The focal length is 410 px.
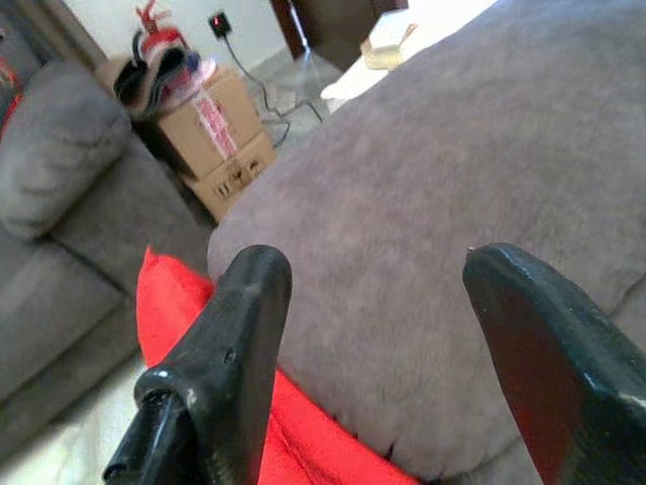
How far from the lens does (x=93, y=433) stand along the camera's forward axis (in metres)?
0.924

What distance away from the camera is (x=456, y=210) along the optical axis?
254 mm

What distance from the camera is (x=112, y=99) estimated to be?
28.36 inches

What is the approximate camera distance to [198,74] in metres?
0.905

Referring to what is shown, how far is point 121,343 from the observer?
895 millimetres

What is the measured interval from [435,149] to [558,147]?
82mm

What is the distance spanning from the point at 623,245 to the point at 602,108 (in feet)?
0.321

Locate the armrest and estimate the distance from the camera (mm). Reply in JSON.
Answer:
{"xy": [453, 203], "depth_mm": 256}

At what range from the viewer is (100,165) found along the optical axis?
0.682 meters

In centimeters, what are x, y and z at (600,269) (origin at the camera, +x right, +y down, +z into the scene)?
(17.9, 1.9, 26.2)

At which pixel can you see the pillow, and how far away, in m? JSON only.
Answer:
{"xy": [177, 303], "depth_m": 0.319}

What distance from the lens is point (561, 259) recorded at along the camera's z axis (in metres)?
0.252

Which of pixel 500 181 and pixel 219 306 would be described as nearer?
pixel 219 306

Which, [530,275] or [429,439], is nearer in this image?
[530,275]

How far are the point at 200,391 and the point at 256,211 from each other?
256mm

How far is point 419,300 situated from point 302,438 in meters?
0.103

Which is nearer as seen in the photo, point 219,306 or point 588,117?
point 219,306

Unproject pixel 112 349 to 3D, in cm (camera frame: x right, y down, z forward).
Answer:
(-46.1, 23.8, 88.8)

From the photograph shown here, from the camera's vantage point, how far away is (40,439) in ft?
3.171
